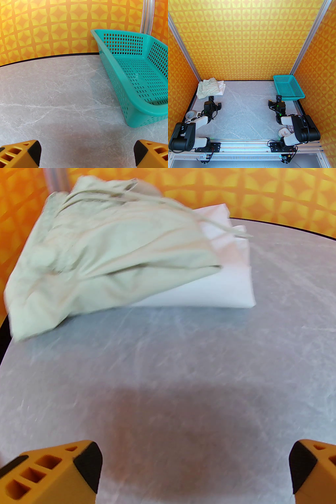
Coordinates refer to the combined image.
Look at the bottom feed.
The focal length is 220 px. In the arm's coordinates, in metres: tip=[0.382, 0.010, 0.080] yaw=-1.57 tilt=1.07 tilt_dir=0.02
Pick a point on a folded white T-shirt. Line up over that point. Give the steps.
Folded white T-shirt: pixel (222, 289)
Going straight down, the gripper lands at: (183, 455)
Error right in the image: about 0.042 m
Error up in the image: about 0.149 m
Image right, in the arm's axes = (cos(yaw), sin(yaw)) = (cos(-1.57), sin(-1.57)) = (0.001, -1.000)
Image up, in the arm's axes = (-sin(yaw), cos(yaw)) = (1.000, 0.001)
Move = error right * image right + error up * image up = 0.042 * (0.001, -1.000) + 0.149 * (1.000, 0.001) = (0.149, -0.042) m
Goal = tip + move = (0.382, 0.010) + (0.149, -0.042) = (0.531, -0.032) m
Distance to move = sqrt(0.149^2 + (-0.042)^2) = 0.155 m
Lined up before moving (within 0.02 m)? 0.155 >= 0.02, so no
